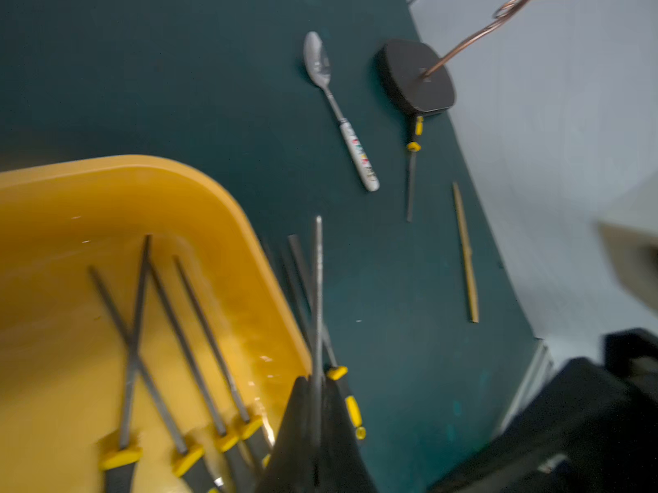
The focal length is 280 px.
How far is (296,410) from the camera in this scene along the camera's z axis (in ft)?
0.259

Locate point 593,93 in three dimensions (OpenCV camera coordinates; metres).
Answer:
(0.388, -0.211, 0.417)

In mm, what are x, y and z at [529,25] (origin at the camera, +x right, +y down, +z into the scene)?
(314, -327, 441)

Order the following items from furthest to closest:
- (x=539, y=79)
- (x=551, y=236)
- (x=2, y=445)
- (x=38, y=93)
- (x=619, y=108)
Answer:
(x=551, y=236), (x=539, y=79), (x=619, y=108), (x=38, y=93), (x=2, y=445)

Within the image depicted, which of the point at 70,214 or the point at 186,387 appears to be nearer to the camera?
the point at 70,214

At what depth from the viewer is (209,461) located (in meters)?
0.168

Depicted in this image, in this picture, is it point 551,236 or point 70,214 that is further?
point 551,236

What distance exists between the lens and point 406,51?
1.434 ft

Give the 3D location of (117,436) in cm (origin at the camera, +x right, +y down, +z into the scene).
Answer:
(-11.5, 9.7, 14.7)

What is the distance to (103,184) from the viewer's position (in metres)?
0.124

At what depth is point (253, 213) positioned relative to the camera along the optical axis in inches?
9.11

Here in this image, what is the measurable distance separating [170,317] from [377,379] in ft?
0.633

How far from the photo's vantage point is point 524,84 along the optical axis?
464 mm

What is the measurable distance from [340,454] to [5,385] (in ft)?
0.555

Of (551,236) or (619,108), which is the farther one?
(551,236)

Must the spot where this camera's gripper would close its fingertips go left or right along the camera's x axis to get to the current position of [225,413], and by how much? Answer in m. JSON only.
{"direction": "left", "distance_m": 0.065}

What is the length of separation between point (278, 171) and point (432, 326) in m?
0.251

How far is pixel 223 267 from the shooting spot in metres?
0.176

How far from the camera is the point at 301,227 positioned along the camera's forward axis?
25.8 cm

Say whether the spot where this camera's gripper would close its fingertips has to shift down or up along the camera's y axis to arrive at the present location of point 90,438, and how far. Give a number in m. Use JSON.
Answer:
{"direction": "down", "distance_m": 0.045}

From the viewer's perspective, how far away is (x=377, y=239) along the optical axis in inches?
12.63

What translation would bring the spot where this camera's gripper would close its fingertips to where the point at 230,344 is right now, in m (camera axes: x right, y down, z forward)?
(-0.066, 0.015, 0.095)

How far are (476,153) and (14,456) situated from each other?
64.3 centimetres

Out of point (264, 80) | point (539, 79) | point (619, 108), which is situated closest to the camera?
point (264, 80)

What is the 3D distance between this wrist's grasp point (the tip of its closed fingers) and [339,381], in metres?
0.156

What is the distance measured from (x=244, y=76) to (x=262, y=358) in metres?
0.240

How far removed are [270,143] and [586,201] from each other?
0.506m
